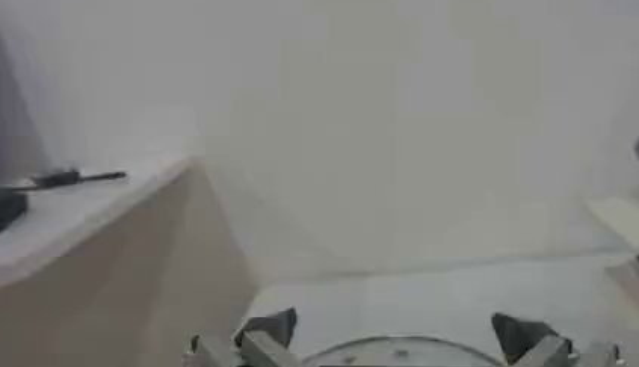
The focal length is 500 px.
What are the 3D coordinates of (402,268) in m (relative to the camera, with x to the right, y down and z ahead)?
(0.121, 0.122, 0.710)

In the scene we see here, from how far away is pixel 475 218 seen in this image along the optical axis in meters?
0.668

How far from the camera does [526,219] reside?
0.655 meters

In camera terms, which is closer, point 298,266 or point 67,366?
point 298,266

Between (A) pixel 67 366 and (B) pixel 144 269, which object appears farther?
(A) pixel 67 366

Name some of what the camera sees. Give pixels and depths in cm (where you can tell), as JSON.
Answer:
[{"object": "glass lid", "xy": [398, 346]}, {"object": "side table", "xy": [37, 230], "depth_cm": 46.0}, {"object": "white table", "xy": [526, 289], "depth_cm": 59.4}]

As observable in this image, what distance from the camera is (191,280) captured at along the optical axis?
78.5 centimetres

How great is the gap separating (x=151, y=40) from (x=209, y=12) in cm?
8.6

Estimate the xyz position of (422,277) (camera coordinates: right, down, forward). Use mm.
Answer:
(144, 131, 682)

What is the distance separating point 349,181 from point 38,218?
36.2cm

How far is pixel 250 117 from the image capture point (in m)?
0.683

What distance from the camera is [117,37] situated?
680 millimetres

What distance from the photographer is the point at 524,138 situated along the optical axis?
0.623 metres

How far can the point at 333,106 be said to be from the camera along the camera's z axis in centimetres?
65.8

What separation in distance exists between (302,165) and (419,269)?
222mm

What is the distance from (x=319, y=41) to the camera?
63.6 cm

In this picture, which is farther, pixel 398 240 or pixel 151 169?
pixel 398 240

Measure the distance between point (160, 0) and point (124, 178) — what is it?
0.759ft
